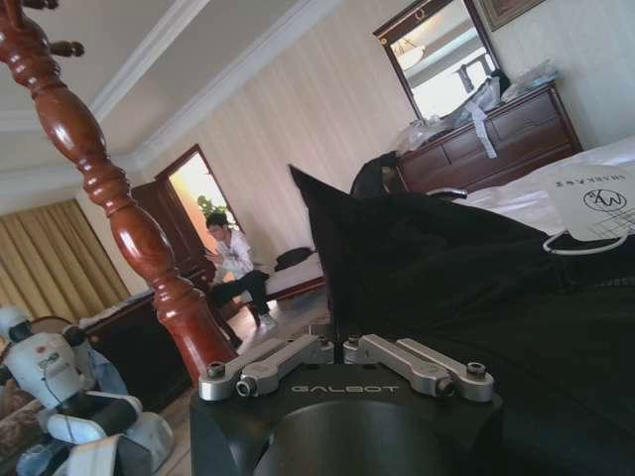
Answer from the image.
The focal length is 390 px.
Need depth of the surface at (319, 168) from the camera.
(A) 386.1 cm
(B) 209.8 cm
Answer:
A
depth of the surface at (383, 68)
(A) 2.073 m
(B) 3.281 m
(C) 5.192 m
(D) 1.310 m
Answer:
B
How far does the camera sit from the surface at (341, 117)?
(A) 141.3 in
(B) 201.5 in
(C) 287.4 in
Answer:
A
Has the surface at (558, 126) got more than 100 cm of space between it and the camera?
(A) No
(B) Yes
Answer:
B
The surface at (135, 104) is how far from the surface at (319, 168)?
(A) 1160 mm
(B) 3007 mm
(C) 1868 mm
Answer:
C
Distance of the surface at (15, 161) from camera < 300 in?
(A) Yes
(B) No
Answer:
A
